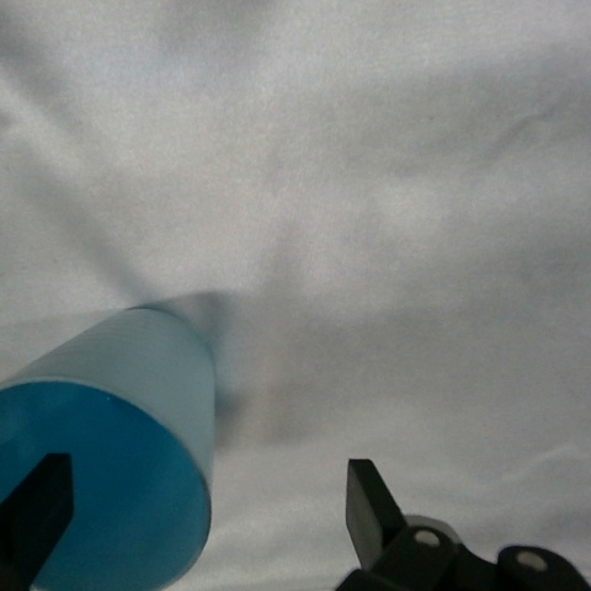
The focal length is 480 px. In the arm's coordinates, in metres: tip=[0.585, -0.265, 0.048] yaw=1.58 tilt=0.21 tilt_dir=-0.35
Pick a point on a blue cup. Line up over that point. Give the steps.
Blue cup: pixel (136, 511)
Where the gripper would land: (210, 481)
Error right in the image ≈ -0.026 m
Error up in the image ≈ -0.012 m
Image right, in the arm's axes = (cos(yaw), sin(yaw)) = (cos(1.58), sin(1.58)) = (-0.009, 1.000)
Image up, in the arm's axes = (-sin(yaw), cos(yaw)) = (-1.000, -0.009)
Move = error right × image right + error up × image up = -0.026 × (-0.009, 1.000) + (-0.012) × (-1.000, -0.009) = (0.012, -0.026) m
New position = tip + move = (0.585, -0.265) + (0.012, -0.026) = (0.597, -0.291) m
Distance to move = √(0.012² + (-0.026)²) = 0.029 m
Lined up before the move (within 0.02 m)? 0.029 ≥ 0.02, so no
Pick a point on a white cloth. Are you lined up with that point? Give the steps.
White cloth: pixel (374, 193)
Where the gripper would land: (210, 481)
Error right in the image ≈ 0.060 m
Error up in the image ≈ 0.092 m
Image right, in the arm's axes = (cos(yaw), sin(yaw)) = (cos(1.58), sin(1.58)) = (-0.009, 1.000)
Image up, in the arm's axes = (-sin(yaw), cos(yaw)) = (-1.000, -0.009)
Move = error right × image right + error up × image up = 0.060 × (-0.009, 1.000) + 0.092 × (-1.000, -0.009) = (-0.093, 0.059) m
New position = tip + move = (0.585, -0.265) + (-0.093, 0.059) = (0.492, -0.206) m
Distance to move = √((-0.093)² + 0.059²) = 0.110 m
Lined up (within 0.02 m)? 0.110 ≥ 0.02, so no
